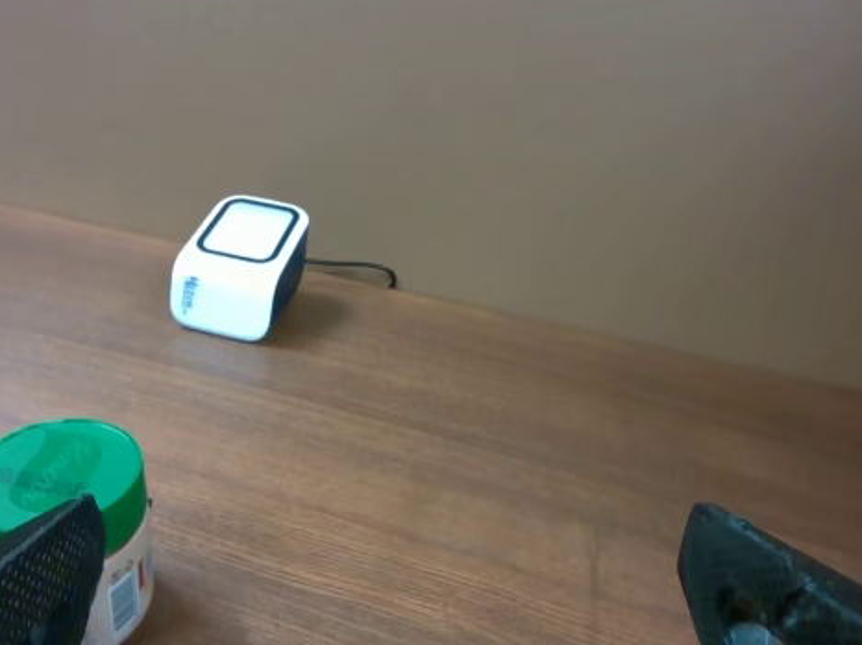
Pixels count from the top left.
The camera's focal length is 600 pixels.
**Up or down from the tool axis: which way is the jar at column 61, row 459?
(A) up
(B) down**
B

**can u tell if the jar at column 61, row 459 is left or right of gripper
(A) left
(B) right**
A

